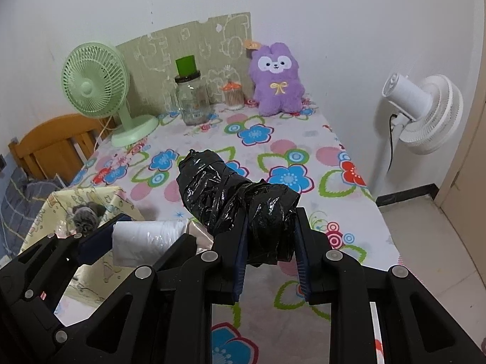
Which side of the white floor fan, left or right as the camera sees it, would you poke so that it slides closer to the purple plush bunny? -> Right
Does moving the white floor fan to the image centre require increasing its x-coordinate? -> No
